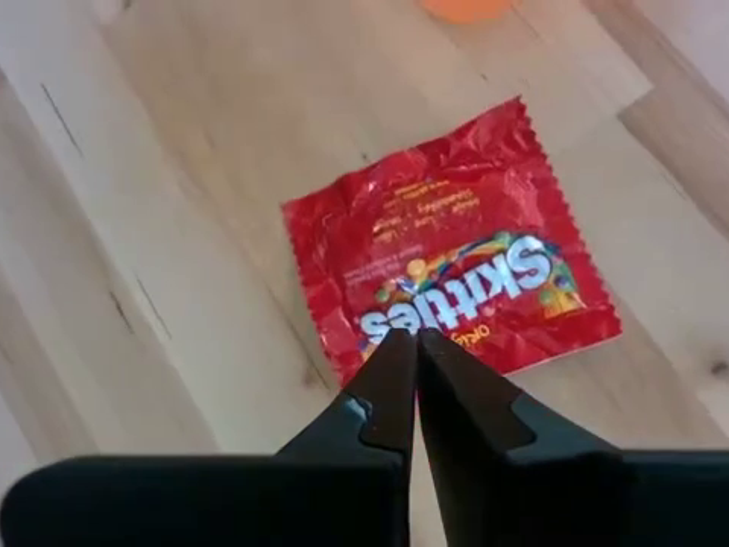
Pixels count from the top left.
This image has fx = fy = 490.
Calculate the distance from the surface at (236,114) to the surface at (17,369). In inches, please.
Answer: roughly 5.1 in
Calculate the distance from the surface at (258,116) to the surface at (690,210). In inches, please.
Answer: roughly 5.4 in
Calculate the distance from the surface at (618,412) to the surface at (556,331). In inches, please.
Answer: roughly 1.1 in
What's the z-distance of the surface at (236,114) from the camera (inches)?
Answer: roughly 6.8 in
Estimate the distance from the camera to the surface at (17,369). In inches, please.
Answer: roughly 7.6 in
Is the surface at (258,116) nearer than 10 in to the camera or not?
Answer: yep
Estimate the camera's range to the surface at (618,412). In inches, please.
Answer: roughly 5.4 in
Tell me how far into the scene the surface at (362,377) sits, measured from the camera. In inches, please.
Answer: roughly 3.1 in
